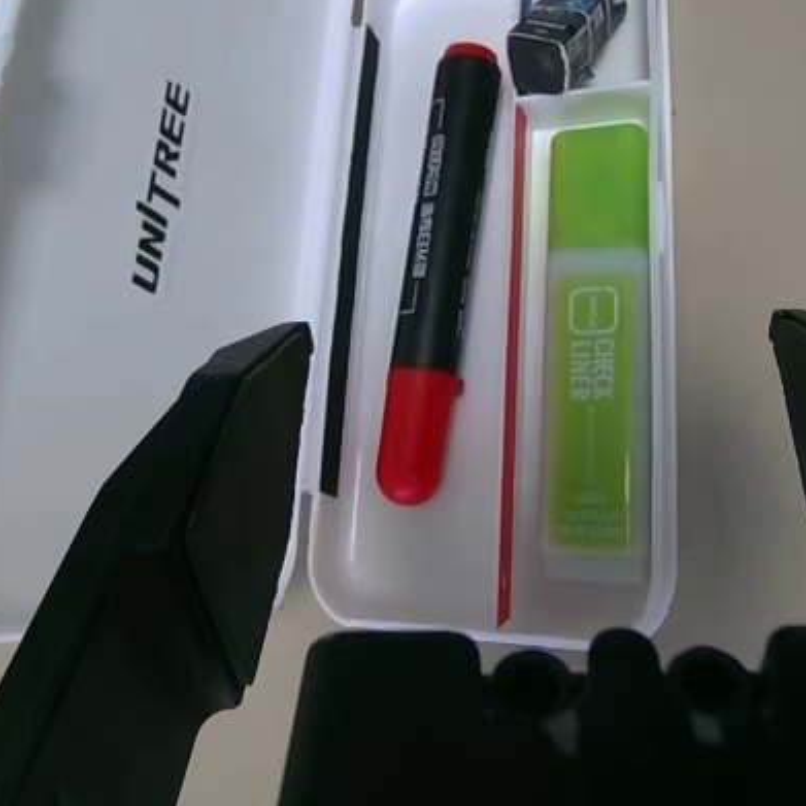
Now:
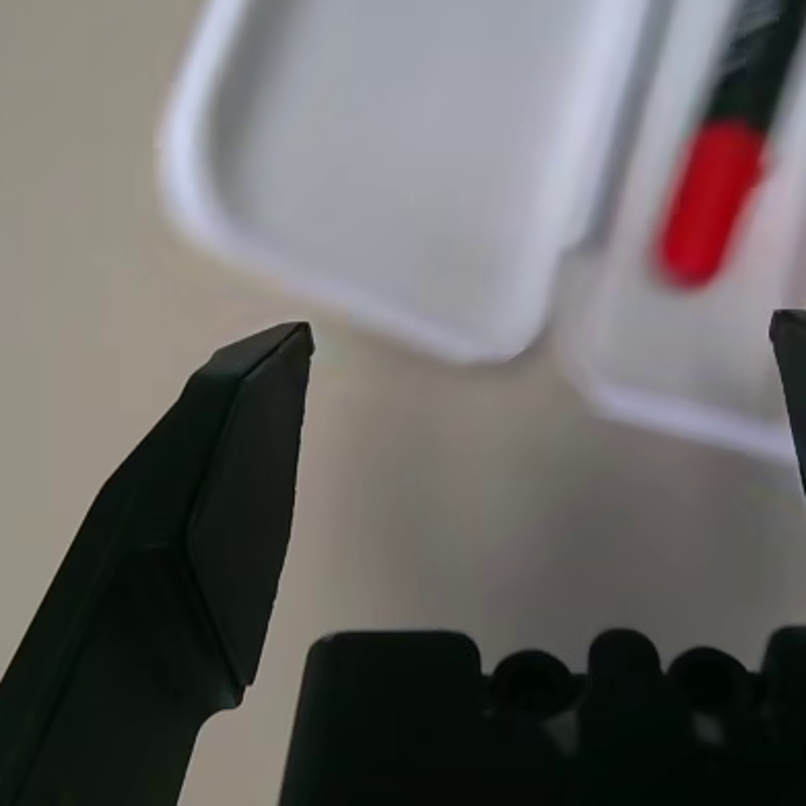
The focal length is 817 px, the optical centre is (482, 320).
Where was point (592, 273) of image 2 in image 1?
[331, 506]
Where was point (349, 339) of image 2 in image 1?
hidden
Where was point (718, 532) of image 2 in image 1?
hidden
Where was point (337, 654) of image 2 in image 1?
on the gripper
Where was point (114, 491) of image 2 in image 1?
on the gripper
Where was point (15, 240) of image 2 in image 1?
out of view
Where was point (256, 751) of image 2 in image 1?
out of view
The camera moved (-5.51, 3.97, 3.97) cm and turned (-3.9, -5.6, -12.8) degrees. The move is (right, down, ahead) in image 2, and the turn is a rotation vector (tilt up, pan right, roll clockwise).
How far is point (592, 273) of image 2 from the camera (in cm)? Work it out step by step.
In image 1: (331, 506)
Lens distortion: small
Without the rotation = (331, 506) rotated by (3.9, 5.6, 12.8) degrees = (383, 418)
Disparity in x = 383 - 592 = -209 px
Pixels from centre = 383 - 482 = -99 px
Depth = (focal length * move right - pixels from centre * move ahead) / disparity = (817 * (-5.51) - (-99) * 3.97) / (-209) = (-4501.67 - (-393.03)) / (-209) = -4108.64 / (-209) = 19.7 cm
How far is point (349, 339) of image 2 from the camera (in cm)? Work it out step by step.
In image 1: hidden, so can't triangulate
Depth by eye ≈ 21.4 cm
